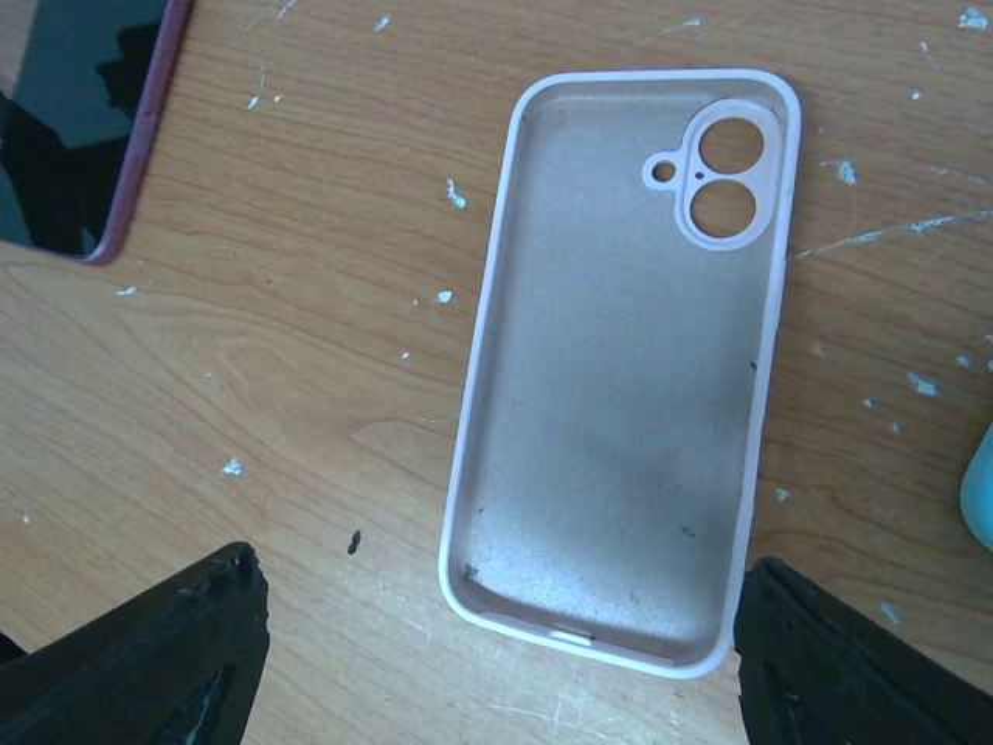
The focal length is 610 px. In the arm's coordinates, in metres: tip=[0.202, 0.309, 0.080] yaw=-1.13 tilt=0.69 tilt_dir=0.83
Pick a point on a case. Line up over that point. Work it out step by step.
Case: at (598, 512)
Where the gripper would land: (584, 527)
Offset right in the picture ≈ 0.004 m
Offset up in the picture ≈ 0.004 m
Picture right, in the arm's axes = (cos(yaw), sin(yaw)) = (cos(-1.13), sin(-1.13)) = (0.427, -0.904)
Picture up, in the arm's axes = (-sin(yaw), cos(yaw)) = (0.904, 0.427)
Move = offset right × picture right + offset up × picture up = 0.004 × (0.427, -0.904) + 0.004 × (0.904, 0.427) = (0.005, -0.002) m
Target = tip + move = (0.202, 0.309) + (0.005, -0.002) = (0.207, 0.307) m
Distance to move = √(0.005² + (-0.002)²) = 0.005 m
Lined up to begin with (within 0.02 m)? 0.005 < 0.02, so yes
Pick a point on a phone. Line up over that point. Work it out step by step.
Phone: at (87, 65)
Where the gripper would land: (584, 527)
Offset right in the picture ≈ -0.188 m
Offset up in the picture ≈ 0.169 m
Picture right, in the arm's axes = (cos(yaw), sin(yaw)) = (cos(-1.13), sin(-1.13)) = (0.427, -0.904)
Picture up, in the arm's axes = (-sin(yaw), cos(yaw)) = (0.904, 0.427)
Move = offset right × picture right + offset up × picture up = -0.188 × (0.427, -0.904) + 0.169 × (0.904, 0.427) = (0.073, 0.242) m
Target = tip + move = (0.202, 0.309) + (0.073, 0.242) = (0.275, 0.551) m
Distance to move = √(0.073² + 0.242²) = 0.253 m
Lined up to begin with (within 0.02 m)? 0.253 ≥ 0.02, so no
